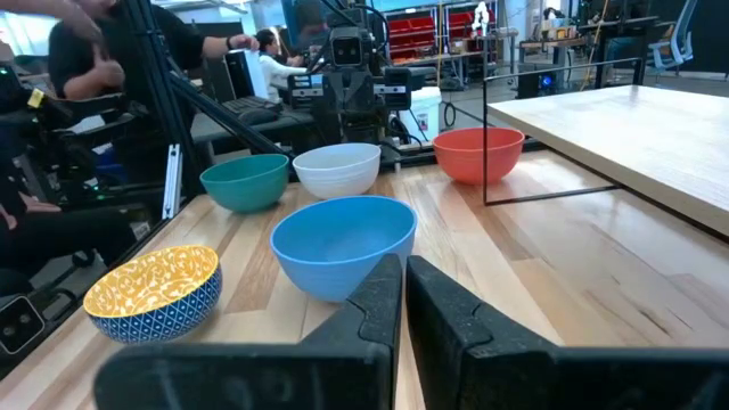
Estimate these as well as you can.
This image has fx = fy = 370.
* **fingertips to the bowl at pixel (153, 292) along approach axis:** 23 centimeters.
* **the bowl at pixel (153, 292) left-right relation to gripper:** Left.
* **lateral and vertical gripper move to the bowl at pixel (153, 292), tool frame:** Left: 23 centimeters and down: 16 centimeters.
